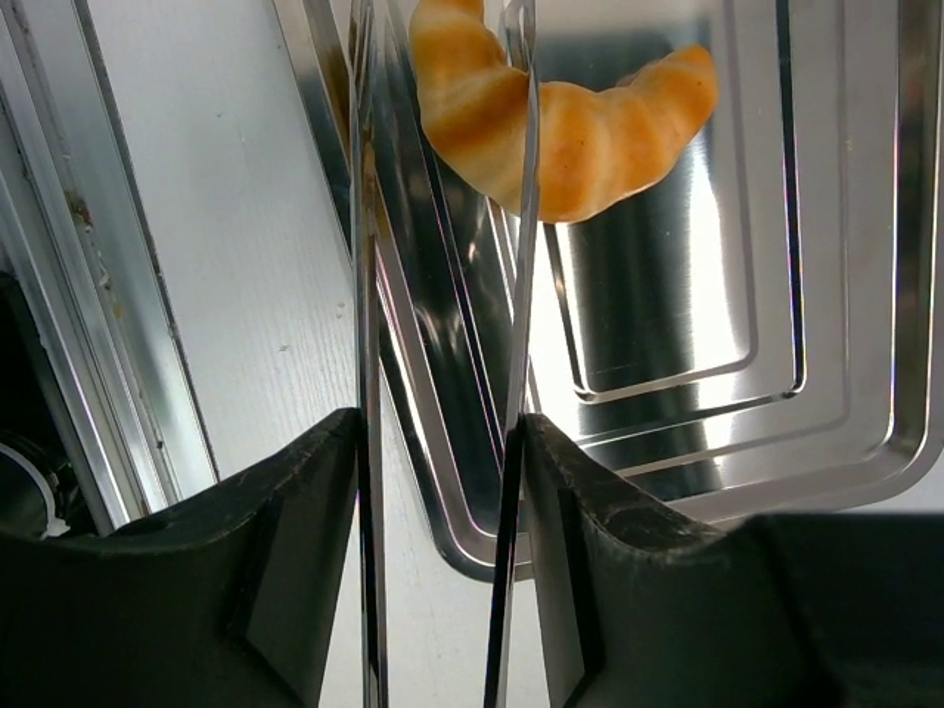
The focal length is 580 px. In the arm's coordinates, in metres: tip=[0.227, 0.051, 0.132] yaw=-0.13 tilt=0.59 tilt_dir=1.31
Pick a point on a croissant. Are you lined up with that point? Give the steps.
Croissant: pixel (611, 140)
Where the gripper would land: (428, 317)
Gap right in the image ≈ 0.065 m
Gap up in the image ≈ 0.073 m
Image right, in the arm's axes = (cos(yaw), sin(yaw)) = (cos(-0.13), sin(-0.13)) = (0.992, -0.130)
Image up, in the arm's axes = (-sin(yaw), cos(yaw)) = (0.130, 0.992)
Move = gap right · image right + gap up · image up = 0.065 · (0.992, -0.130) + 0.073 · (0.130, 0.992) = (0.074, 0.064) m
Target = tip + move = (0.227, 0.051) + (0.074, 0.064) = (0.301, 0.115) m
Length of the move = √(0.074² + 0.064²) = 0.098 m
Lined up (within 0.02 m)? 0.098 ≥ 0.02, so no
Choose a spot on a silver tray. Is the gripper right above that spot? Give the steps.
Silver tray: pixel (735, 328)
Where the gripper would land: (428, 317)
Gap right in the image ≈ 0.144 m
Gap up in the image ≈ -0.006 m
Image right, in the arm's axes = (cos(yaw), sin(yaw)) = (cos(-0.13), sin(-0.13)) = (0.992, -0.130)
Image up, in the arm's axes = (-sin(yaw), cos(yaw)) = (0.130, 0.992)
Move = gap right · image right + gap up · image up = 0.144 · (0.992, -0.130) + (-0.006) · (0.130, 0.992) = (0.142, -0.025) m
Target = tip + move = (0.227, 0.051) + (0.142, -0.025) = (0.369, 0.026) m
Length of the move = √(0.142² + (-0.025)²) = 0.144 m
Lined up (within 0.02 m)? 0.144 ≥ 0.02, so no
